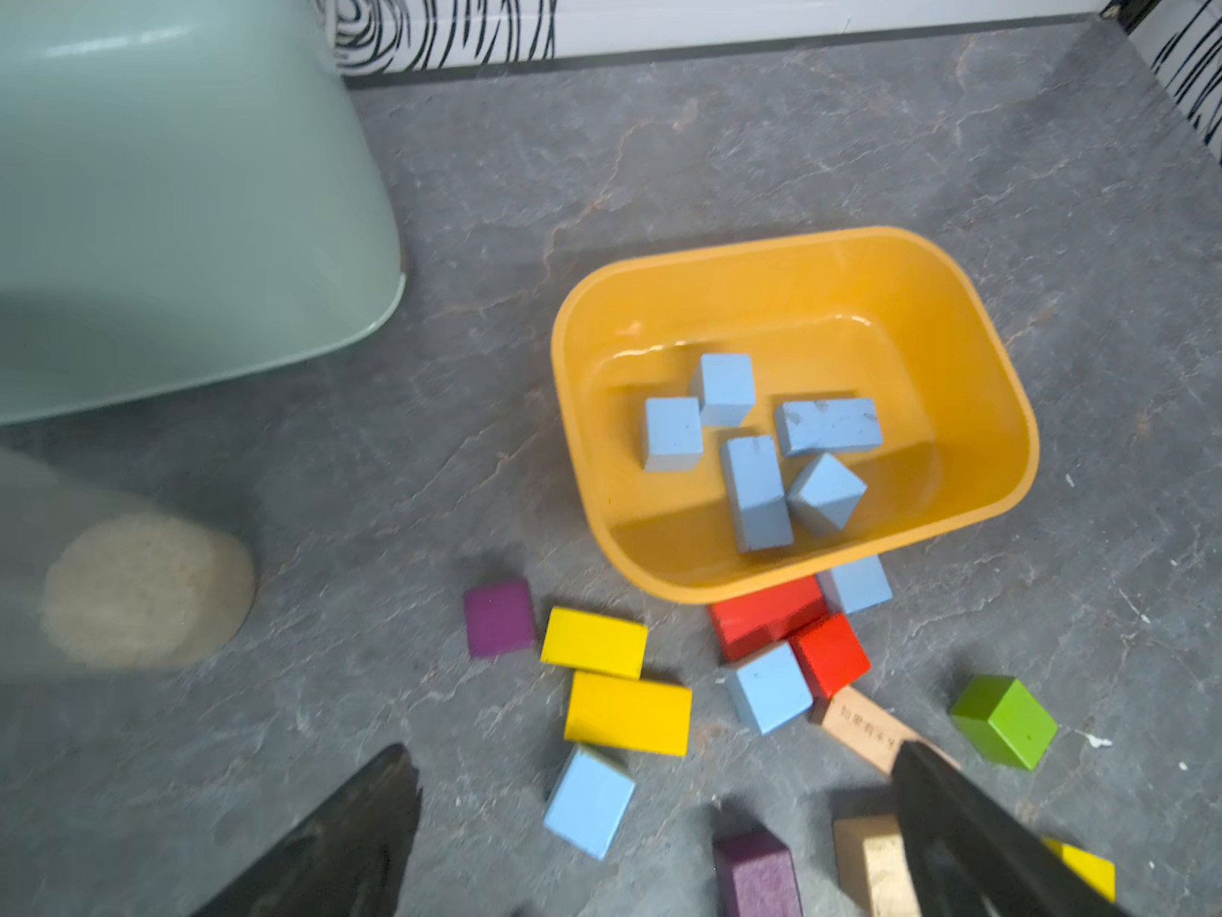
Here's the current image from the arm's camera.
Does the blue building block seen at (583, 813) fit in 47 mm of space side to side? yes
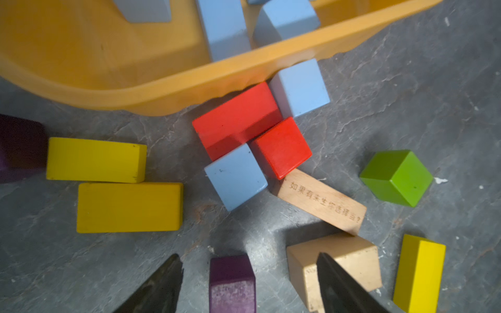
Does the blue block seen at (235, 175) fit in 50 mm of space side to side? yes
